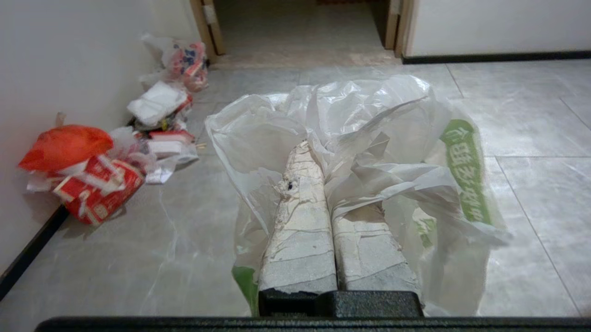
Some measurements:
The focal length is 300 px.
| pixel x=356, y=14 distance from lens | 2.37 m. |
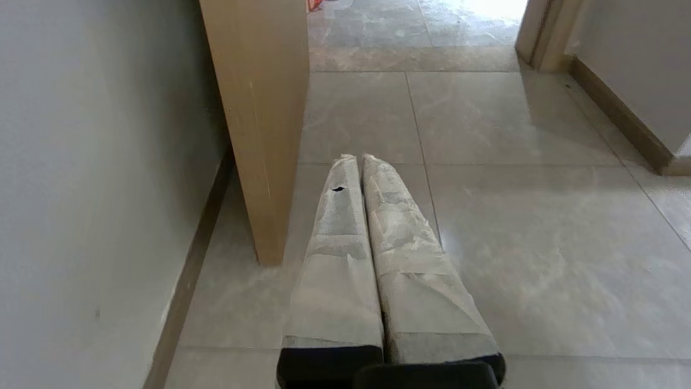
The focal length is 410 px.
| pixel x=456, y=45 distance from lens | 1.93 m. |
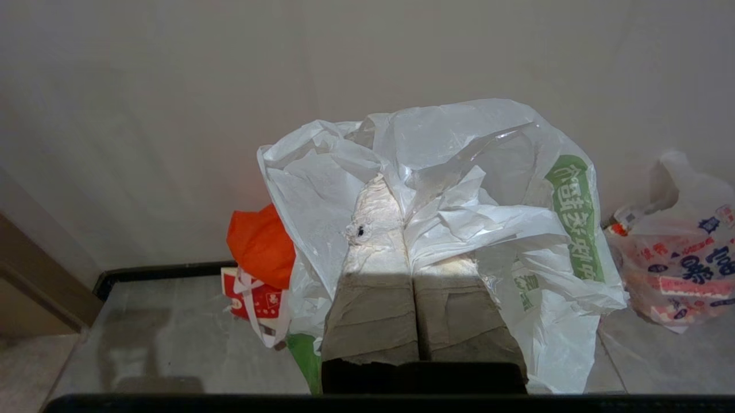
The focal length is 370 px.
| pixel x=41, y=275 distance from lens | 0.79 m. |
